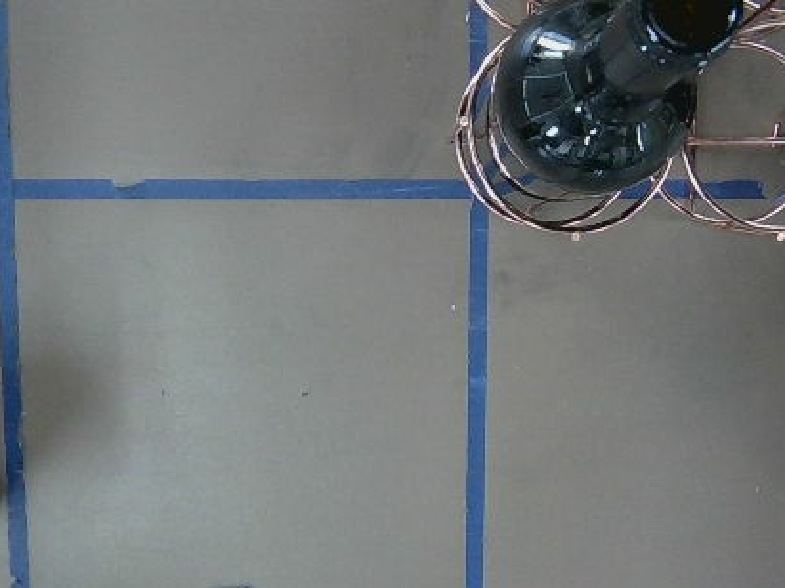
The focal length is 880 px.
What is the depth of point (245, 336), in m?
0.464
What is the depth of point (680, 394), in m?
0.482
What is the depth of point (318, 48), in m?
0.452
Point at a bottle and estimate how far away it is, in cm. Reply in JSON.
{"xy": [596, 73], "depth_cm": 26.8}
